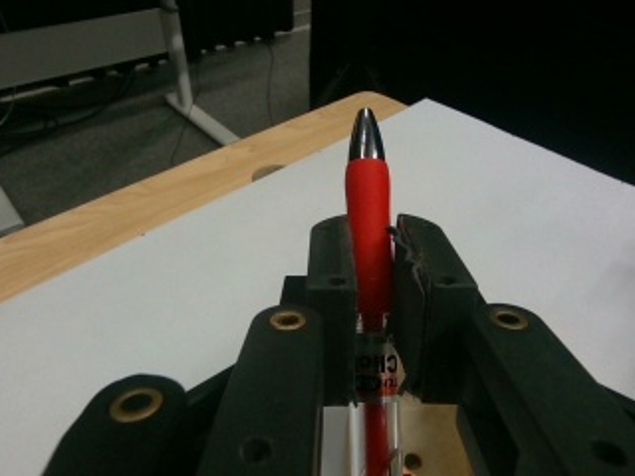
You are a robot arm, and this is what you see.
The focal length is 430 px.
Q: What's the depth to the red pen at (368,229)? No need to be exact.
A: Around 0.09 metres.
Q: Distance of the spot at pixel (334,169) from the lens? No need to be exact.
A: Around 0.44 metres.
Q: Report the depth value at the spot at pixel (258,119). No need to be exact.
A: Around 1.87 metres.
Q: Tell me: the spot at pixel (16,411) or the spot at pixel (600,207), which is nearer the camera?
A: The spot at pixel (16,411).
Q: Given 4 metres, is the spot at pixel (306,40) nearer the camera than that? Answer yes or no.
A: Yes.
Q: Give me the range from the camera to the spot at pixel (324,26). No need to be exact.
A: Around 1.42 metres.
